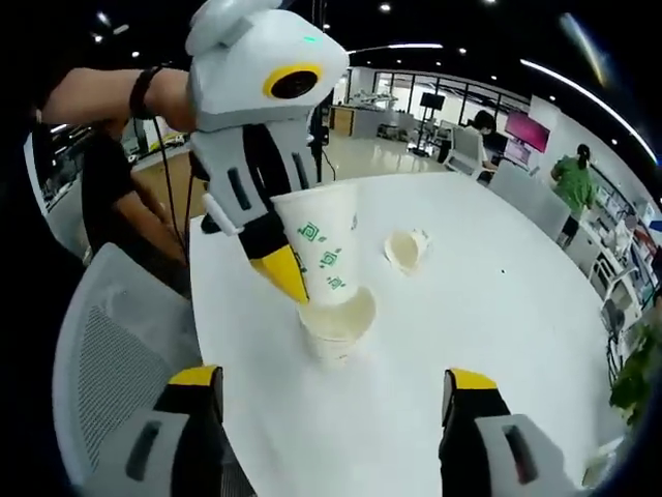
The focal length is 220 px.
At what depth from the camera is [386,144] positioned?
4008 mm

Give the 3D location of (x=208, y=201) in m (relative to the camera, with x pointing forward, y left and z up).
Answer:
(0.110, 0.073, 0.038)

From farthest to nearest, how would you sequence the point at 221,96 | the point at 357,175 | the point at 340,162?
the point at 340,162
the point at 357,175
the point at 221,96

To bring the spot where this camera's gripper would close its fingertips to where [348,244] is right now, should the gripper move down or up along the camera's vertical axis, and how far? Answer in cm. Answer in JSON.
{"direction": "up", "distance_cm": 7.1}

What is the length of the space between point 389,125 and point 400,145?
1.708ft

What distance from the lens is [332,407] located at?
0.702 feet

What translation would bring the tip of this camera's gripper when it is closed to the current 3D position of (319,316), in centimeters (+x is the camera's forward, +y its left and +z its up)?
(5.0, 2.2, 1.4)

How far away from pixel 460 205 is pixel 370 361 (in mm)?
621

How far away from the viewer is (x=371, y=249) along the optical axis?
0.416 meters

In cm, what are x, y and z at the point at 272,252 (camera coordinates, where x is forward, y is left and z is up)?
(13.5, 3.8, 0.9)

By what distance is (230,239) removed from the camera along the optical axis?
413 mm

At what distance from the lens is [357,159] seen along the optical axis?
298.2 cm

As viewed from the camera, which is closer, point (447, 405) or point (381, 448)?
point (447, 405)

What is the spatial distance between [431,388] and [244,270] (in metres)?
0.343

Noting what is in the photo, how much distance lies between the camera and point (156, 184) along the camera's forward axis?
116.6 centimetres

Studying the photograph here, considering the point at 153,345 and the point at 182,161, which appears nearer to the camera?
the point at 153,345

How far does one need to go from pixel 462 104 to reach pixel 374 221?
5094 millimetres

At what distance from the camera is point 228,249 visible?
393 mm

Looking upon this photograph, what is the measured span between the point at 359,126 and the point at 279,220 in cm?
463.2

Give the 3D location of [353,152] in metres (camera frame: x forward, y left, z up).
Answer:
(3.254, -0.354, 1.892)

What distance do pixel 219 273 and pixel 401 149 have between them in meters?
4.512

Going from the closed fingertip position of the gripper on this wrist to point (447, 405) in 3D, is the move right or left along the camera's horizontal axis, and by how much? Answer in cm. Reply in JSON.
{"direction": "right", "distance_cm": 4.2}

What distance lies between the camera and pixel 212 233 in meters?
0.425

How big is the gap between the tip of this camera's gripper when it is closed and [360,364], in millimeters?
147

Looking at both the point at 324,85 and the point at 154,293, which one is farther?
the point at 154,293

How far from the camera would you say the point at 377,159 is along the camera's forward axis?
3062mm

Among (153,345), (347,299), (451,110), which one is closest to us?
(347,299)
